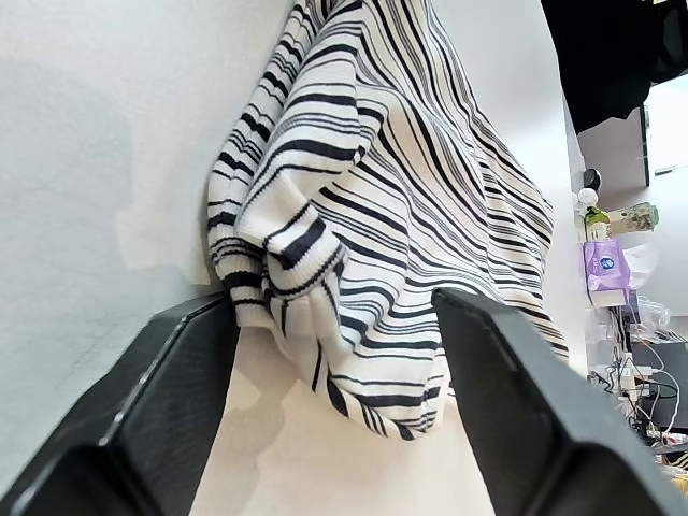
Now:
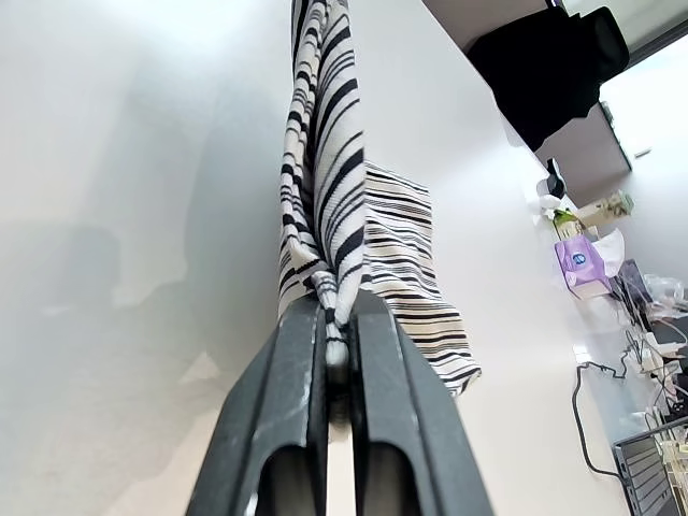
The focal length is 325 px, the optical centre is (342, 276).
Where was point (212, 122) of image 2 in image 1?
out of view
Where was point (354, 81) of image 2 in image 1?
moved
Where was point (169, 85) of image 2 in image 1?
out of view
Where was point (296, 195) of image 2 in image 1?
moved
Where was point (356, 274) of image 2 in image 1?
moved
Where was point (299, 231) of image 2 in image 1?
moved
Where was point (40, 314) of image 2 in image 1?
out of view
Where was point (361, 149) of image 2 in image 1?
moved
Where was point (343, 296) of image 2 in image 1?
moved
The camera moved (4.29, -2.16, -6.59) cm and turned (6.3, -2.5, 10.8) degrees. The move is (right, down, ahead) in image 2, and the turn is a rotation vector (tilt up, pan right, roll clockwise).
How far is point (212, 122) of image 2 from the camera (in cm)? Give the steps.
In image 1: out of view, so can't triangulate
Depth ≈ 22.7 cm
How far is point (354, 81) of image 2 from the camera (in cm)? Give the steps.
In image 1: it moved, so can't triangulate
Depth ≈ 10.6 cm
